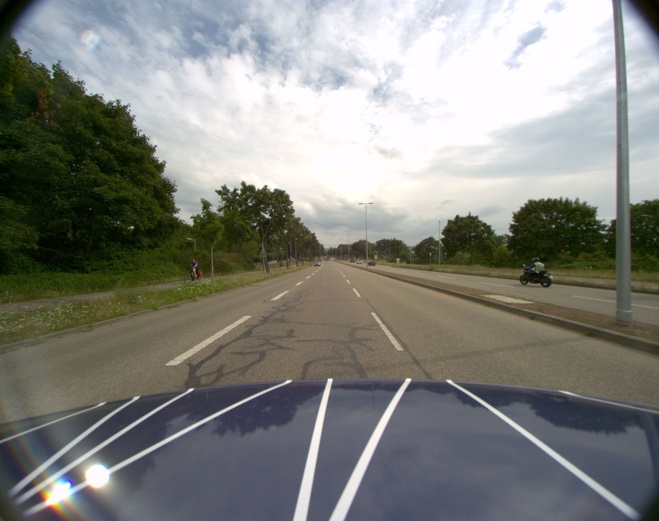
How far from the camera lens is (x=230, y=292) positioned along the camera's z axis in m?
13.3

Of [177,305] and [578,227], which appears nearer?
[177,305]

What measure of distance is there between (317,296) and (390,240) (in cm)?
6151

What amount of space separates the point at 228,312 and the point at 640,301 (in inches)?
608

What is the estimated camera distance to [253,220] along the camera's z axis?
24.0 meters

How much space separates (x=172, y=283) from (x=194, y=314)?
11927mm

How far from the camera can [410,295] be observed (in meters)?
10.5

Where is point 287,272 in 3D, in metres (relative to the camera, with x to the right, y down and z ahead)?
(-5.65, 1.18, 30.36)

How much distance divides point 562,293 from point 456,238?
4503cm

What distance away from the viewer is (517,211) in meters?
41.6

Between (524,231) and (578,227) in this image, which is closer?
(578,227)

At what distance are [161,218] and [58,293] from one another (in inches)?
292

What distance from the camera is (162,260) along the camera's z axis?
19.4 m

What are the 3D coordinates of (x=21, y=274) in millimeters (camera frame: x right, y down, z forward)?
(-14456, 533, 10836)

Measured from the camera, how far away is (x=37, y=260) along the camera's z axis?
1338 cm

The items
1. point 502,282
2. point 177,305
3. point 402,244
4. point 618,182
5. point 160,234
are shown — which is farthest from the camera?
point 402,244

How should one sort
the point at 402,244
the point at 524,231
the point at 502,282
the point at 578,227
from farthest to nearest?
the point at 402,244
the point at 524,231
the point at 578,227
the point at 502,282

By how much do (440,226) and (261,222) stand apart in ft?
106

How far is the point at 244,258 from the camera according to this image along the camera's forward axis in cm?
3565

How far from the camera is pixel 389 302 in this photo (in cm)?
893

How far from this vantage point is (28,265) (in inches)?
424

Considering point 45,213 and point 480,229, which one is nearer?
point 45,213

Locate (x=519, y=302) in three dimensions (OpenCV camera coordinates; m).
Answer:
(6.19, 1.27, 7.59)
